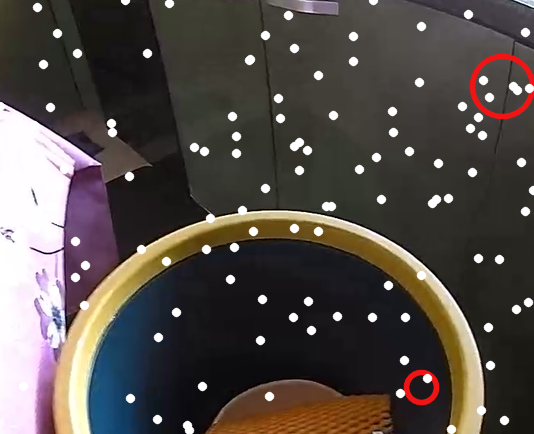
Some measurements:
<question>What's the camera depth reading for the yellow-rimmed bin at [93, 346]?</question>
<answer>~25.5 centimetres</answer>
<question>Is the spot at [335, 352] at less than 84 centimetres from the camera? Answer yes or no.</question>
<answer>Yes</answer>
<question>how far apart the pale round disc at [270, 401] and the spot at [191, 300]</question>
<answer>~11.5 centimetres</answer>
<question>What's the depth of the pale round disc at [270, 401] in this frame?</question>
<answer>~36.5 centimetres</answer>
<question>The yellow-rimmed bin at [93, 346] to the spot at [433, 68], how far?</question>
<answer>~45.5 centimetres</answer>
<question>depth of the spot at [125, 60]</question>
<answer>~125.4 centimetres</answer>
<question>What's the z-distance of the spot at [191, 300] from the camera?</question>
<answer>~32.2 centimetres</answer>
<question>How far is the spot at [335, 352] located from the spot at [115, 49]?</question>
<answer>~120.1 centimetres</answer>
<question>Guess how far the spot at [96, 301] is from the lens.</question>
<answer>~27.0 centimetres</answer>
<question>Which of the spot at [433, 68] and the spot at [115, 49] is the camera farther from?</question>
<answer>The spot at [115, 49]</answer>
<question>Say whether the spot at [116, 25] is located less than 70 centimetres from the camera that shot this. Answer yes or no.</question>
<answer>No</answer>
